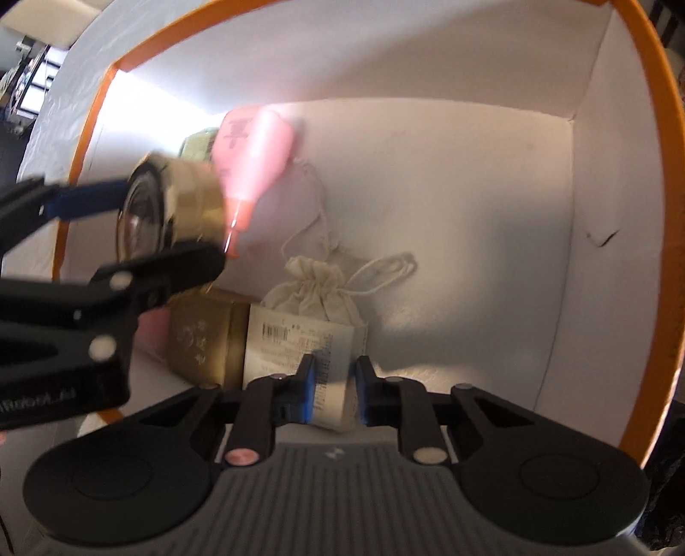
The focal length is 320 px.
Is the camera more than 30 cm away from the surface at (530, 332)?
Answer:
no
